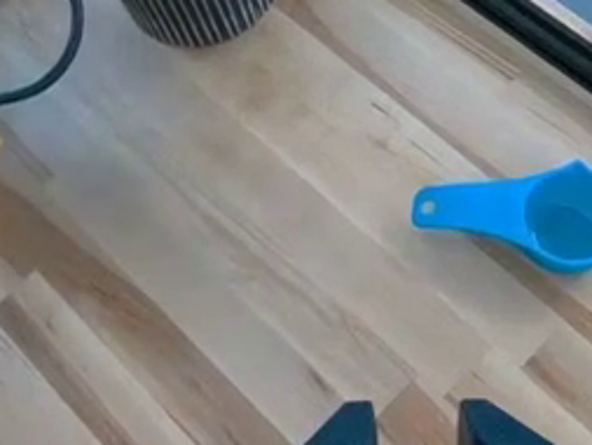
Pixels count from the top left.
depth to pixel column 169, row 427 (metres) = 0.491
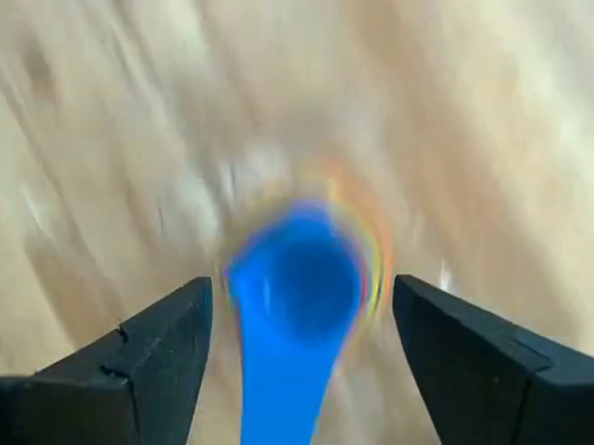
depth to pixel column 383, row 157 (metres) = 0.243
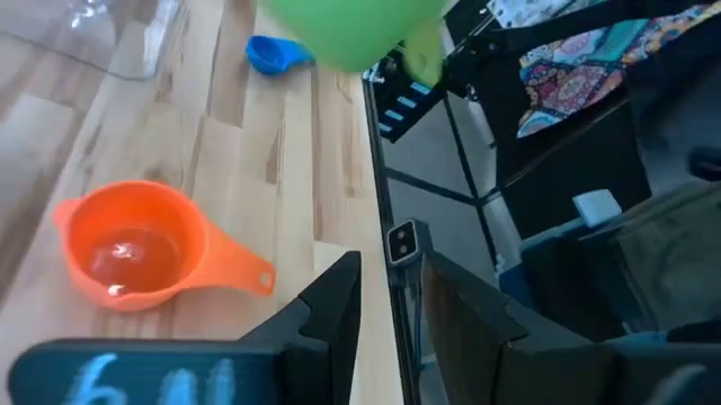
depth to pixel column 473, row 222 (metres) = 2.207
